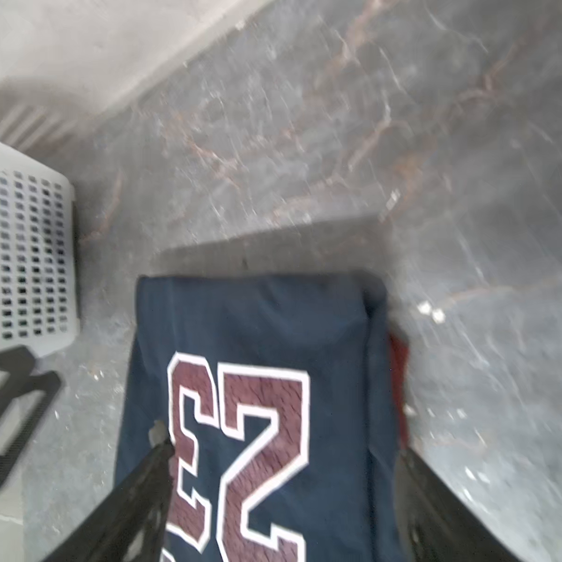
**Question:** For the part of the white basket seen at (17, 197) to be deleted by the crop, which half of the frame should be trimmed off, right or left?
**Answer:** left

**Question:** If you guide a person sharing the camera's view toward the white basket seen at (17, 197) by clock directions, with 12 straight ahead, is it closer to 3 o'clock or 9 o'clock?
**Answer:** 9 o'clock

